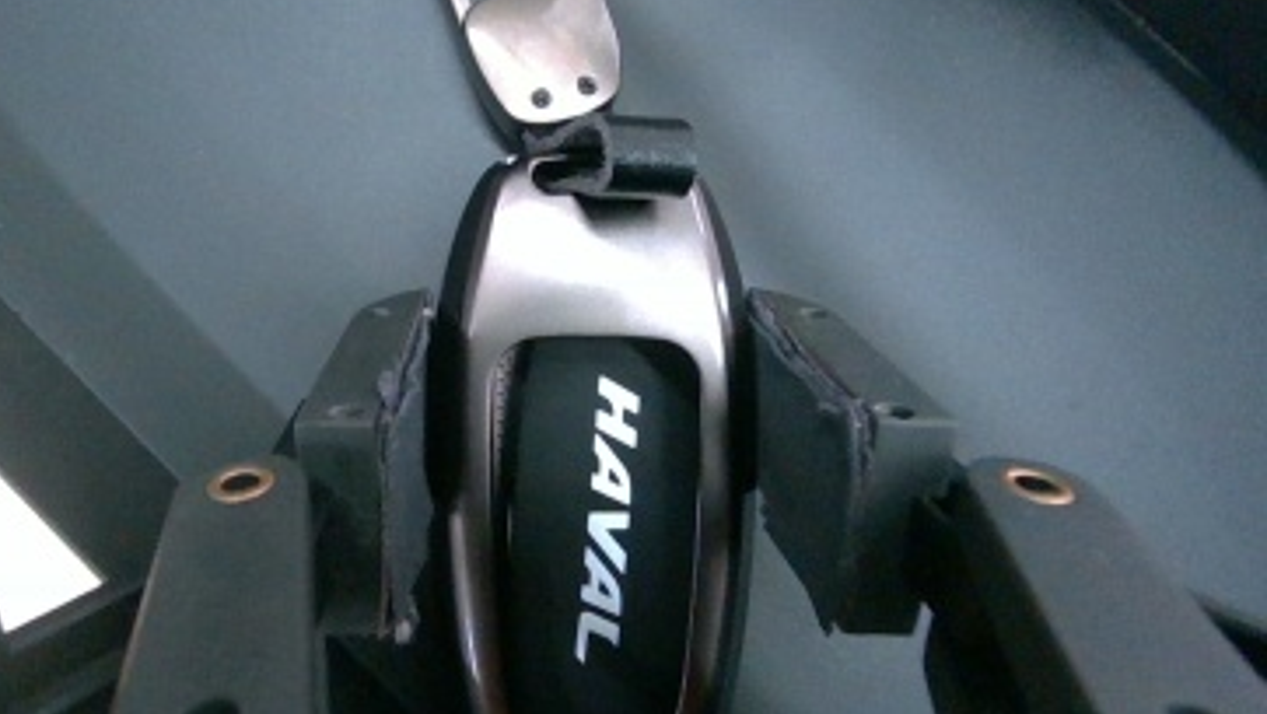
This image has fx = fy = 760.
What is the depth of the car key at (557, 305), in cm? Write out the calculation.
Real size ≈ 3.3 cm
Edge pixels: (438, 309), (736, 301)
Size in the image = √((736 - 438)² + (309 - 301)²) = 298 px
Distance = focal length × real size / size in the image = 760 × 3.3 / 298 = 8.4 cm
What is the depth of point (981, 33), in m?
0.116
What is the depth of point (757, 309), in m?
0.089
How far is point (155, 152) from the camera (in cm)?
11.4
